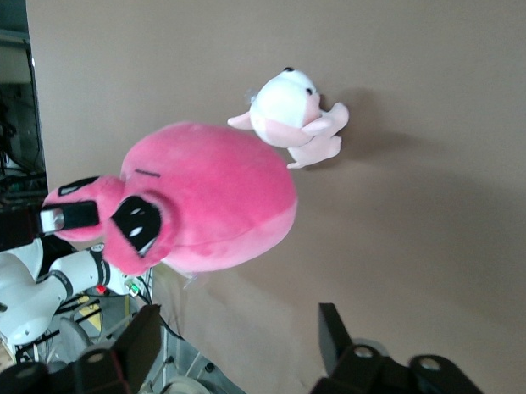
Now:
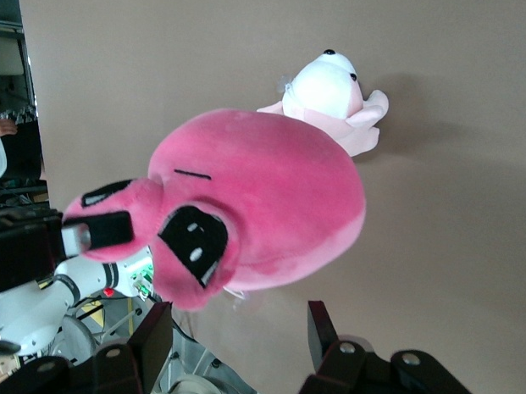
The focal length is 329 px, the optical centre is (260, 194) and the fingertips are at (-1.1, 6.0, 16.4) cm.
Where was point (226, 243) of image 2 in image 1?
[160, 224]
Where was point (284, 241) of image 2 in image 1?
[214, 228]
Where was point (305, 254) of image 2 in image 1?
[233, 240]
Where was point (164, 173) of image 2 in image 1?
[128, 172]
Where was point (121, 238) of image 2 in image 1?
[89, 221]
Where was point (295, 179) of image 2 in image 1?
[225, 179]
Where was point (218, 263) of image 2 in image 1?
[155, 240]
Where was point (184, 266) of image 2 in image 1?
[126, 239]
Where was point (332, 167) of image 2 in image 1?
[261, 171]
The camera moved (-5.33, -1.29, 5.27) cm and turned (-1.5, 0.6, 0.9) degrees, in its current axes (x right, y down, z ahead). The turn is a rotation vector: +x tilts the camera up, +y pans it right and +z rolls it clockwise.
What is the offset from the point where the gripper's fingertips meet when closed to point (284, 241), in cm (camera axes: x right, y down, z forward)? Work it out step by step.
Match in image 1: (214, 228)
Lens distortion: small
Corrected for the turn = (214, 228) rotated by (1.5, -0.6, -0.9) degrees = (211, 220)
Disparity in x = 211 - 284 = -73 px
Pixels from centre = 211 - 260 = -49 px
Depth = (focal length × move right - pixels from centre × move ahead) / disparity = (329 × (-5.33) - (-49) × 5.27) / (-73) = (-1753.57 - (-258.23)) / (-73) = -1495.34 / (-73) = 20.5 cm
Right of the camera = (x - centre x) × depth / focal length = (284 - 260) × 20.5 / 329 = 1.5 cm
Down from the camera = (y - centre y) × depth / focal length = (241 - 194) × 20.5 / 329 = 2.9 cm
From the fingertips = (right, down, depth) - fingertips = (1.5, 2.9, 20.5) - (-1.1, 6.0, 16.4) = (2.6, -3.1, 4.1) cm
If I closed now, would that point be between the fingertips? no
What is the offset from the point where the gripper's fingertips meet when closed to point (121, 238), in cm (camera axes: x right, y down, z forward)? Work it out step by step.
Match in image 1: (89, 221)
Lens distortion: small
Corrected for the turn = (89, 221) rotated by (1.5, -0.6, -0.9) degrees = (85, 215)
Disparity in x = 85 - 121 = -36 px
Pixels from centre = 85 - 260 = -175 px
Depth = (focal length × move right - pixels from centre × move ahead) / disparity = (329 × (-5.33) - (-175) × 5.27) / (-36) = (-1753.57 - (-922.25)) / (-36) = -831.32 / (-36) = 23.1 cm
Right of the camera = (x - centre x) × depth / focal length = (121 - 260) × 23.1 / 329 = -9.8 cm
Down from the camera = (y - centre y) × depth / focal length = (238 - 194) × 23.1 / 329 = 3.1 cm
From the fingertips = (right, down, depth) - fingertips = (-9.8, 3.1, 23.1) - (-1.1, 6.0, 16.4) = (-8.7, -2.9, 6.7) cm
If I closed now, would that point be between the fingertips? no
